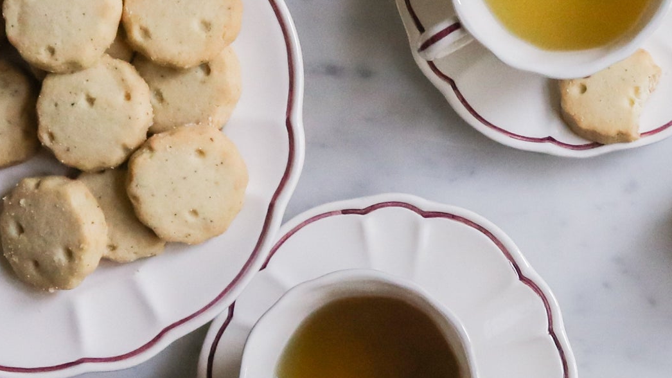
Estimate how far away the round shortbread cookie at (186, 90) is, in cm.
111.2
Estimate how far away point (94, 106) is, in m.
1.103
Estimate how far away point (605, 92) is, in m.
1.130
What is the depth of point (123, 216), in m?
1.108
